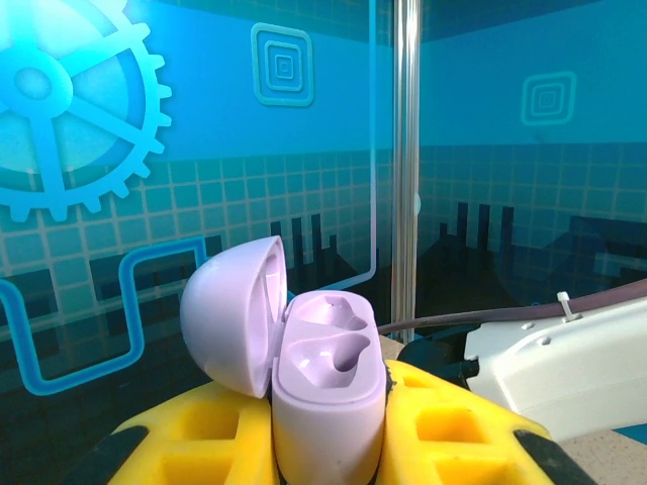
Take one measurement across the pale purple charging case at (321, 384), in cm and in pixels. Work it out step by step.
Physical size ≈ 4.6 cm
Edge pixels: (221, 253), (378, 458)
Size in pixels = √((378 − 221)² + (458 − 253)²) = 258 px
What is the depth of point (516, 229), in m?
0.682
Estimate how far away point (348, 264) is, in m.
0.773
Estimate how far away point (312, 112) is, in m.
0.661
